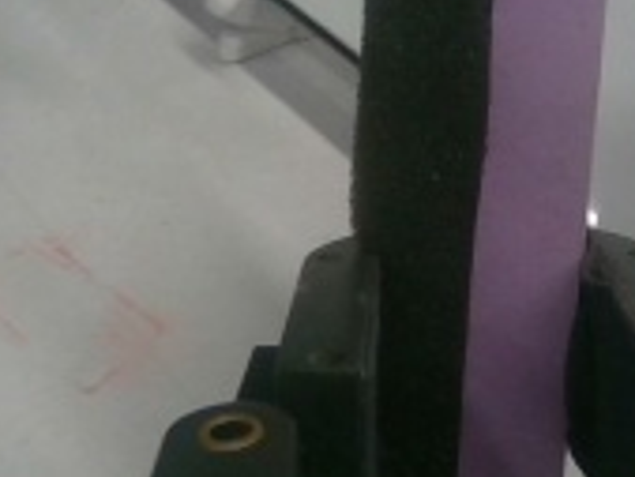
Q: Distance of the eraser at (482, 88) from the lens? Answer in a sentence.
A: The depth is 8.2 cm.
Q: Not the pixel distance, the real one: how far is the eraser at (482, 88) from the spot at pixel (321, 50)? Tell me briefly.
A: About 19.5 cm apart.
Q: Distance between the spot at pixel (231, 302) and the spot at pixel (264, 324) please
Tell me briefly.
A: About 1.1 cm apart.
Q: Does the spot at pixel (88, 197) lie farther from the camera than the spot at pixel (347, 403)? Answer yes or no.
A: yes
Q: camera to the spot at pixel (302, 1) distance pls
Tell me briefly.
A: 23.9 cm, roughly.
Q: In terms of distance to the camera, which is greater: the spot at pixel (264, 324) or the spot at pixel (516, 118)? Answer in a sentence.
A: The spot at pixel (264, 324) is more distant.
Q: Distance from camera to the spot at pixel (321, 50): does it exceed 40 cm? Answer yes or no.
A: no
Q: So how far is the spot at pixel (302, 1) from the spot at pixel (347, 403)? Answer in a sentence.
A: They're about 18.7 cm apart.
